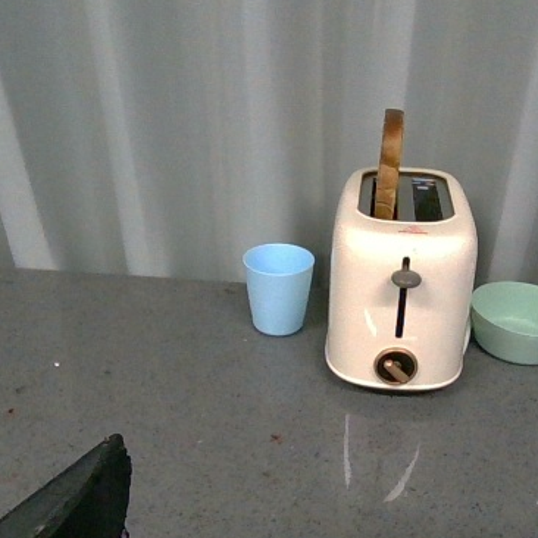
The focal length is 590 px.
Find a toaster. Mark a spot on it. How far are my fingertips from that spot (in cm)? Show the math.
Where the fingertips would meet: at (368, 456), depth ≈ 10.2 cm
Toaster: at (403, 269), depth ≈ 48.7 cm
Forward = object depth − fingertip depth = 48.7 − 10.2 = 38.5 cm
Right of the fingertips ≈ 6.3 cm
Down from the fingertips ≈ -7.4 cm
Distance = √(forward² + right² + down²) = √(38.5² + 6.3² + (-7.4)²) = 39.7 cm
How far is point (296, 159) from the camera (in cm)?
69.1
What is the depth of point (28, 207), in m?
0.74
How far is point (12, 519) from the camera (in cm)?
7.6
